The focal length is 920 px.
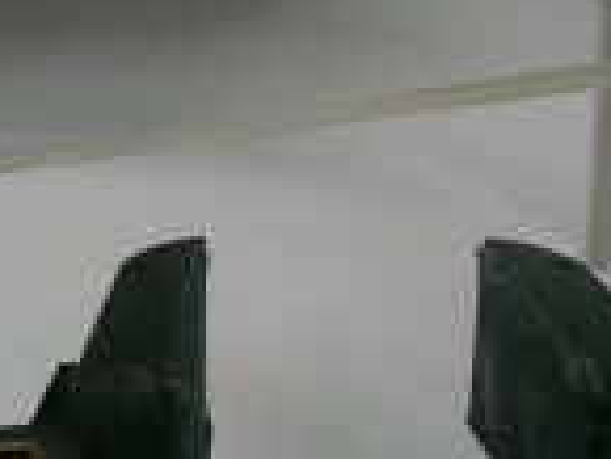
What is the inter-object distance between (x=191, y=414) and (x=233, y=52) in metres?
0.175

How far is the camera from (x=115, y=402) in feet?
0.231

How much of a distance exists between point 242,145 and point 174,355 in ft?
0.479

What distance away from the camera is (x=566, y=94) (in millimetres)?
228

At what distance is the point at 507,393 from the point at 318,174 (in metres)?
0.126

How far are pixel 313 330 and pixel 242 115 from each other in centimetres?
6.6

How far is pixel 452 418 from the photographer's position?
0.557 ft

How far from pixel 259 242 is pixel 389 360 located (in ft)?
0.132

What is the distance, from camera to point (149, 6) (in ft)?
0.840

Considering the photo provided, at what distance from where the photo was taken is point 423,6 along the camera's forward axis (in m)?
0.253

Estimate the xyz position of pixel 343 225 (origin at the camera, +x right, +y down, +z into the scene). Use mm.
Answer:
(8, -1, 202)

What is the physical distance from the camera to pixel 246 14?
0.830 feet

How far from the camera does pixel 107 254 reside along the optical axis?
197mm

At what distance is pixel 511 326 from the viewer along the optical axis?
0.294 feet

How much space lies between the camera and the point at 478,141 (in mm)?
218

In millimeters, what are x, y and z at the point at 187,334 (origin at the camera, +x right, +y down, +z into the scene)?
(-11, 10, 82)

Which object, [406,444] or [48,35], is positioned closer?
[406,444]

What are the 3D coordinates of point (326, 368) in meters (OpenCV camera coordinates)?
(0.004, 0.027, 0.177)

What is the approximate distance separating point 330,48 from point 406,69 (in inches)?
0.83

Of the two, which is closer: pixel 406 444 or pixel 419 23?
pixel 406 444
